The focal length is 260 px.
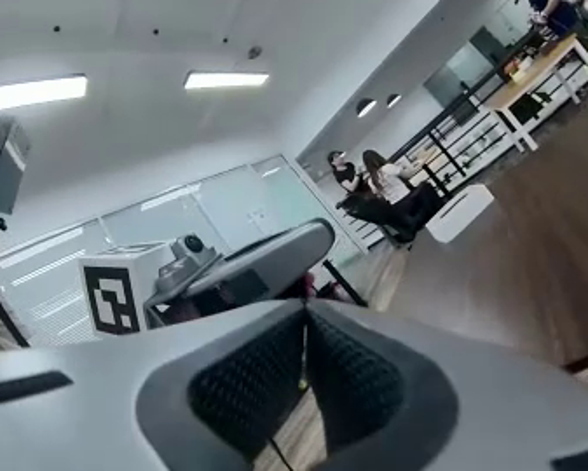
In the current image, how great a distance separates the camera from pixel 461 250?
685 millimetres

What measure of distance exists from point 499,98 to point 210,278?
3.16m

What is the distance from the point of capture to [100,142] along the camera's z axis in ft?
8.86

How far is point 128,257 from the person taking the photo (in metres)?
0.17

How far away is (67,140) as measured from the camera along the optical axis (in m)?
2.39

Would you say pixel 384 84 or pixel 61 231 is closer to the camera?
pixel 61 231

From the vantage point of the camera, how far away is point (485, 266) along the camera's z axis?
0.53 metres

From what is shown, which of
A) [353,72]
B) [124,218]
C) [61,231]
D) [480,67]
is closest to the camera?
[61,231]

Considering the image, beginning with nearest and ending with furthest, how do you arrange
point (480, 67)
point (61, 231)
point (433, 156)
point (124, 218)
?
point (61, 231) → point (124, 218) → point (433, 156) → point (480, 67)

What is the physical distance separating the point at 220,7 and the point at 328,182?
4428 millimetres

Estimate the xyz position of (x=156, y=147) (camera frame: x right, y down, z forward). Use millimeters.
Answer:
(-1863, -1105, 3177)

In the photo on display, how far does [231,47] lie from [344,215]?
3.50 m

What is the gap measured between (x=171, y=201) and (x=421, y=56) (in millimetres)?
5724

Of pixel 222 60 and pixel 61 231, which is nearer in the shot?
pixel 61 231

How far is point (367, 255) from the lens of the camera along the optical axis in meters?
4.54

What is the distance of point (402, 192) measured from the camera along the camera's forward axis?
268.2 centimetres

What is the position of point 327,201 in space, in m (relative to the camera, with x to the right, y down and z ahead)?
(0.608, -0.611, 4.795)

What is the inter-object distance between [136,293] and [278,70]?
4.82 m

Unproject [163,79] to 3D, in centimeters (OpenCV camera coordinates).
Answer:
(-169.2, -188.2, 275.0)

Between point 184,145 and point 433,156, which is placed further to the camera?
point 184,145

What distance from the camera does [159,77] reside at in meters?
2.69

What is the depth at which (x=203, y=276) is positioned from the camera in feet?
0.64

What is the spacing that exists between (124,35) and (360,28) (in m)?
3.21
